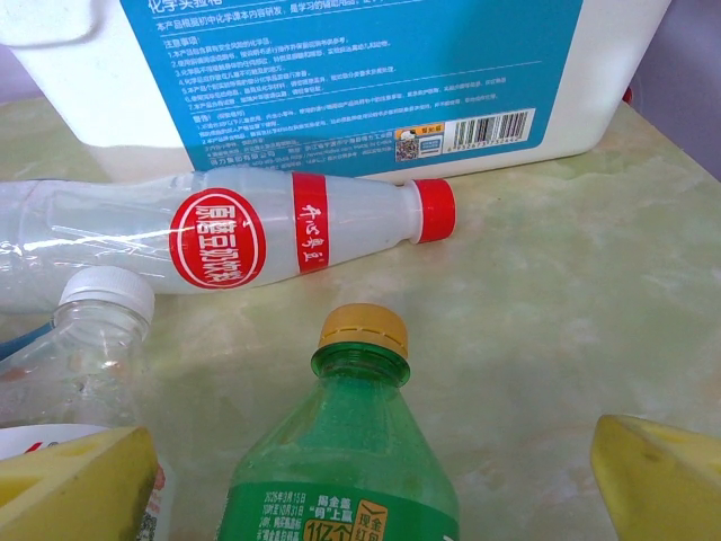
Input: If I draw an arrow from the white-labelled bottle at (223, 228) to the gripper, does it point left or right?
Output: Right.
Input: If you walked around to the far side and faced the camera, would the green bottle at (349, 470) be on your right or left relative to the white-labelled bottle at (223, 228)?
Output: Left.
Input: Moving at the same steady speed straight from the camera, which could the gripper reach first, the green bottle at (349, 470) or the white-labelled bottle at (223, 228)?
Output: The green bottle.
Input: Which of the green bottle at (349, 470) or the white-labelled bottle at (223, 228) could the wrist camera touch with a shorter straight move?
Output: The green bottle.
